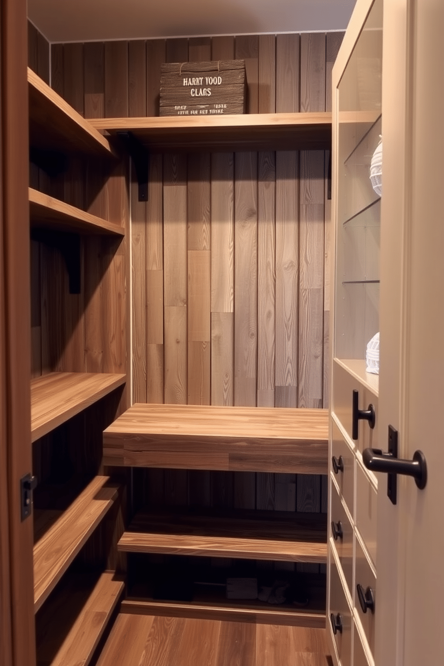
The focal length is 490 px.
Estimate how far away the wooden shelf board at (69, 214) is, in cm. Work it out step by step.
Edges: (28, 194), (124, 235)
True size ≈ 36.8 cm
Size in the image = √((124 - 28)² + (235 - 194)²) = 104 px
Distance = focal length × true size / size in the image = 490 × 36.8 / 104 = 173.4 cm
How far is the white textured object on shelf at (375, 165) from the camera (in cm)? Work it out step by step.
Edges: (380, 135), (379, 196)
True size ≈ 14.9 cm
Size in the image = √((380 - 379)² + (196 - 135)²) = 61 px
Distance = focal length × true size / size in the image = 490 × 14.9 / 61 = 119.7 cm
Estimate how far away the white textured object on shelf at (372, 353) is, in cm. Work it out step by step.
Edges: (377, 332), (377, 374)
True size ≈ 10.8 cm
Size in the image = 374 - 332 = 42 px
Distance = focal length × true size / size in the image = 490 × 10.8 / 42 = 126.0 cm
